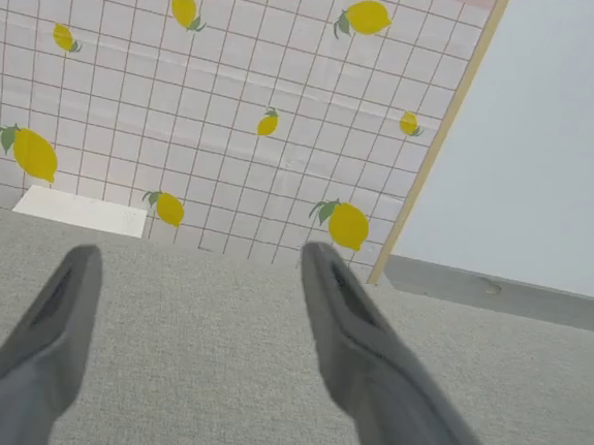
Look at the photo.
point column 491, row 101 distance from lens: 1.153 meters.
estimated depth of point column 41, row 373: 0.075 meters.
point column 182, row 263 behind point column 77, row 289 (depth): 0.313 meters.
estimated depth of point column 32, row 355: 0.075 meters.
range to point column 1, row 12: 0.728 meters.
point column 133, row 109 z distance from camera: 0.840 meters.
